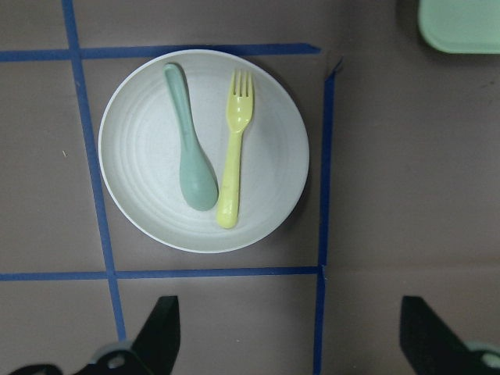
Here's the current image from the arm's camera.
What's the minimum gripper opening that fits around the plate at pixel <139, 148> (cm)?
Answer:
About 21.2 centimeters across.
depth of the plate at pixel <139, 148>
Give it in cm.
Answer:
I'd estimate 37.9 centimeters.
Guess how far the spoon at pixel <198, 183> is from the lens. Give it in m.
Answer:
The spoon at pixel <198, 183> sits about 0.385 meters away.
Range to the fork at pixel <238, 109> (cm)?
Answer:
Maybe 36.3 centimeters.
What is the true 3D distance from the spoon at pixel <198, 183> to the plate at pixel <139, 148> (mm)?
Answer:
71 millimeters
